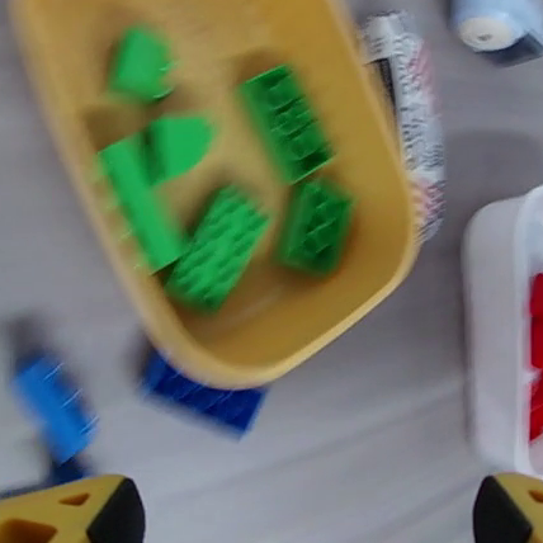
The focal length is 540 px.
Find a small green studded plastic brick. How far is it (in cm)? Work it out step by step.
Position in the image: (209, 268)
Edges: (190, 303), (248, 198)
Apparent size = sqrt((248 - 190)**2 + (303 - 198)**2) = 120 px
Real size ~ 6.5 cm
Distance from the camera = focal length * real size / apparent size = 540 * 6.5 / 120 = 29.2 cm
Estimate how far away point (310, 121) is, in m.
0.313
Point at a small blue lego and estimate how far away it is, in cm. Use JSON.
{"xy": [231, 409], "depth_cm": 28.8}
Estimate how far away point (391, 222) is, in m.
0.306
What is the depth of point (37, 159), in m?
0.252
